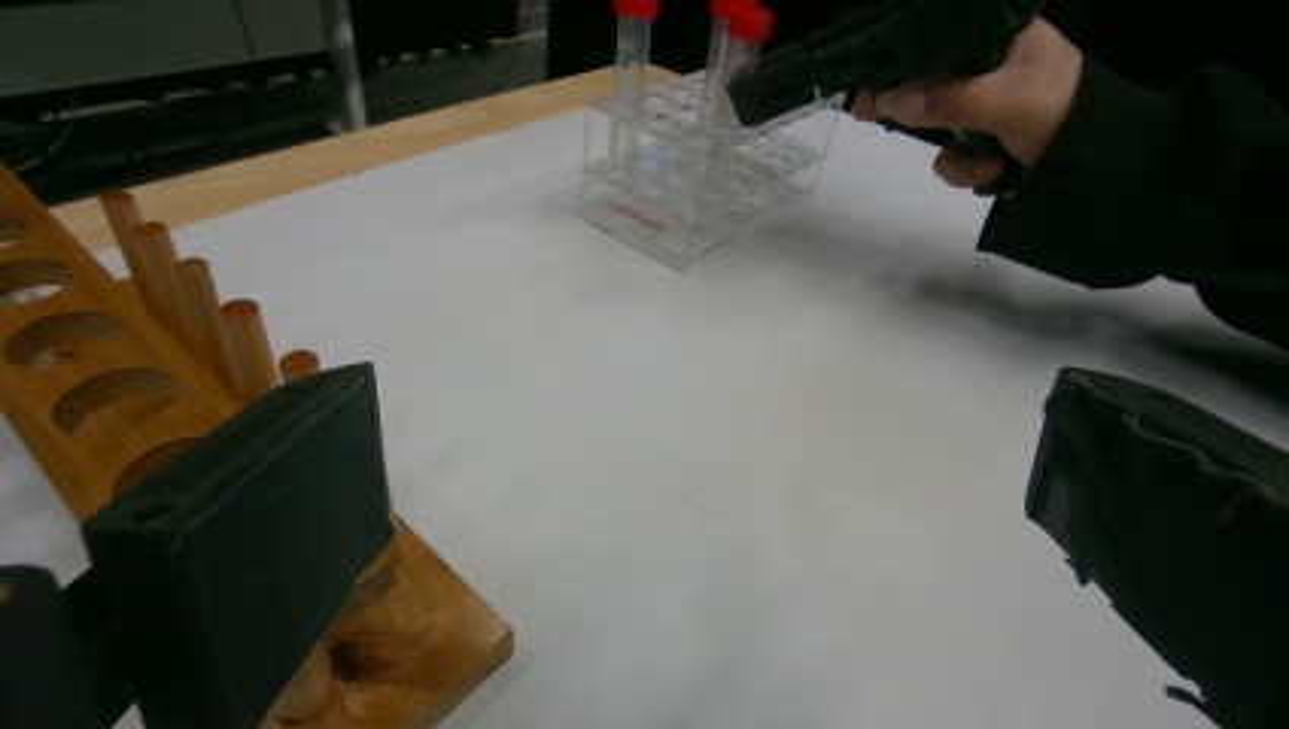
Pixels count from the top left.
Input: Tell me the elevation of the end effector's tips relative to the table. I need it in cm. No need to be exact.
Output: 12 cm
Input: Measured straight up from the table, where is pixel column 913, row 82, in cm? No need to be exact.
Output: 11 cm
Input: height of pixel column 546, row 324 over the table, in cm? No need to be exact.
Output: 0 cm
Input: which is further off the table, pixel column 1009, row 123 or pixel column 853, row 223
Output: pixel column 1009, row 123
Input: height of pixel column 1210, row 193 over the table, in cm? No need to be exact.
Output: 10 cm
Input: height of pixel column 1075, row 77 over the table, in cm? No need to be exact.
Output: 13 cm
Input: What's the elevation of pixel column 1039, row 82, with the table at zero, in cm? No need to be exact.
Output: 12 cm
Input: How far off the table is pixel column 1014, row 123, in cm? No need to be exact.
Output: 11 cm
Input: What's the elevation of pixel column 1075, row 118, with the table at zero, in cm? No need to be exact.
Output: 11 cm
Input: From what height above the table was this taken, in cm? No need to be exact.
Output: 20 cm
